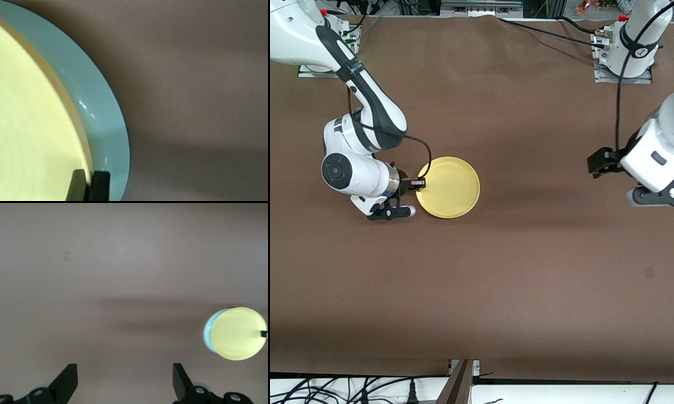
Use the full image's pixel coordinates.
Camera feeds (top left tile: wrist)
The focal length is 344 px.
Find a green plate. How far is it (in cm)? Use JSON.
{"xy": [96, 111], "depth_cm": 18.1}
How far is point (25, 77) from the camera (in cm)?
16.8
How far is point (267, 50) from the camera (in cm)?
15.9
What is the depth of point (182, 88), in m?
0.18
